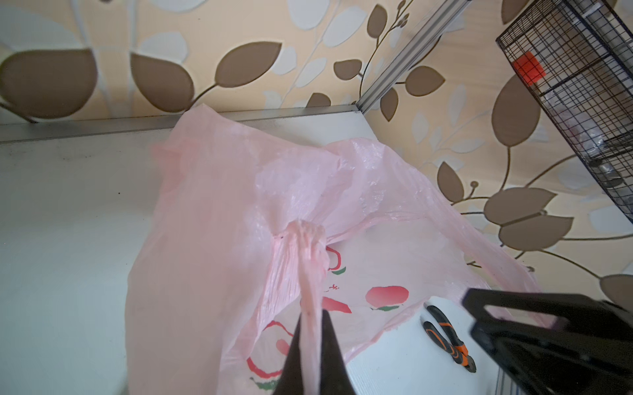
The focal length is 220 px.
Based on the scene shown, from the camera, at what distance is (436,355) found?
1.389ft

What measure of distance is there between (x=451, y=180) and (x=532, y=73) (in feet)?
0.949

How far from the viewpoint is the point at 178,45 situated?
26.7 centimetres

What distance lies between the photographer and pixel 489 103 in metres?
0.510

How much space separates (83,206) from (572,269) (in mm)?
875

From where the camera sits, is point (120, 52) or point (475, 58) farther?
point (475, 58)

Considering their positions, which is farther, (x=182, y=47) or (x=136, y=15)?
(x=182, y=47)

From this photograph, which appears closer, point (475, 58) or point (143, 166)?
point (143, 166)

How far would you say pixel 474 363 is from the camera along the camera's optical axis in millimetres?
459

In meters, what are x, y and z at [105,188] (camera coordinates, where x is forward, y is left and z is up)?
(0.249, 0.240, 0.009)

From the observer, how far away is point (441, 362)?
42.4cm

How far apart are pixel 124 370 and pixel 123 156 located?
0.716 ft

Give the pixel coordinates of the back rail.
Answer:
[240, 118]

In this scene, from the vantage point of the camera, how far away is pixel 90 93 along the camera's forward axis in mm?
258

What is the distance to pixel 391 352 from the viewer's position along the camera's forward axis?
1.222 ft

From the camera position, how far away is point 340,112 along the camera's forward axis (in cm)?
61.5

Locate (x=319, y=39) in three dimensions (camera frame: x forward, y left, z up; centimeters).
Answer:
(38.2, -0.6, 25.7)

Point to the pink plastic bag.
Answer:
[212,211]

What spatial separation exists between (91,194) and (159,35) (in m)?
0.182
